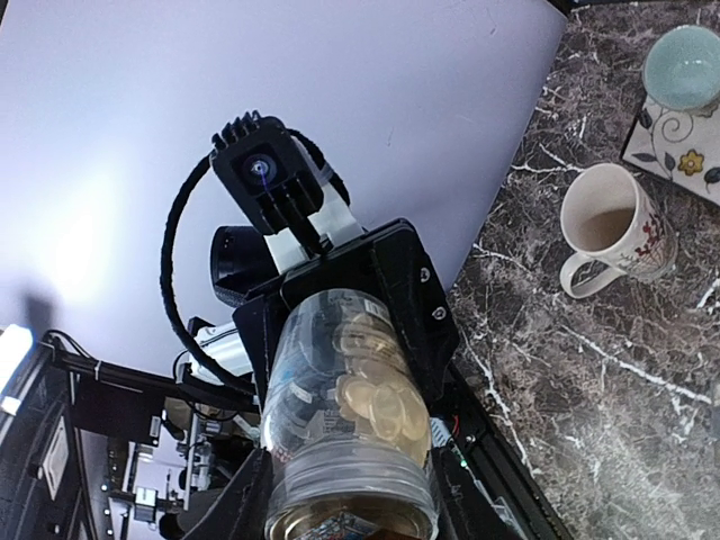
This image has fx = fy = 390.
Prompt: If one arm comes in from the left edge of the photo and another from the right, which arm is farther from the mug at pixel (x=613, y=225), left or right?
Response: left

Prompt: Ranked by vertical place in the image, with rank 1 nearest the top edge, which of the mug or the jar has the higher-numbered rank?
Response: the jar

Prompt: One person says the jar is left of the mug in the camera view; another says right. Which word did the mistaken person use: left or right?
Response: right

